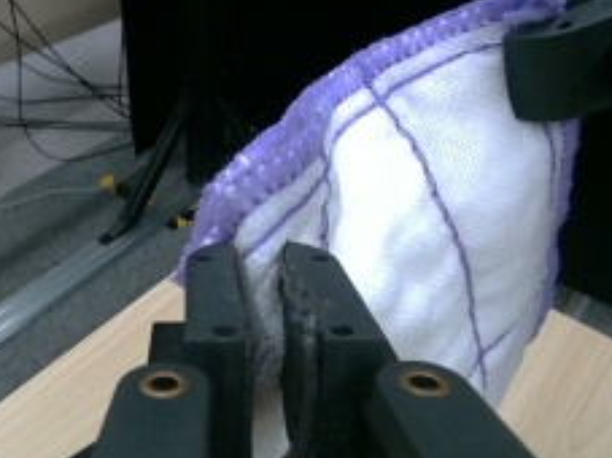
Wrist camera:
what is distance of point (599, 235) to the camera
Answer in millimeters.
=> 882 mm
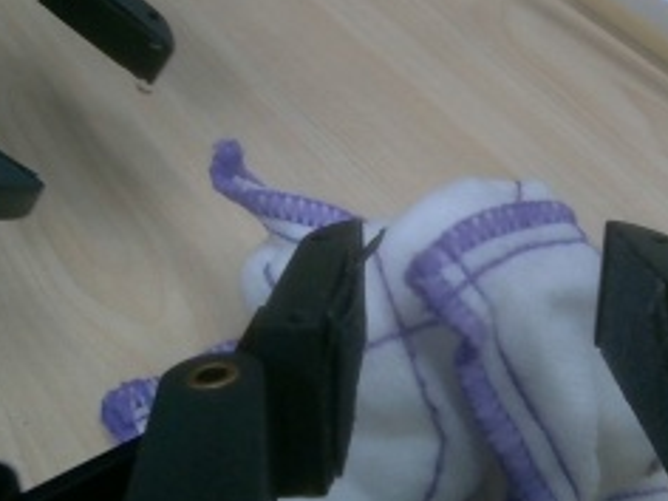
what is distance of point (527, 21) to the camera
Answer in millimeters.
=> 264 mm
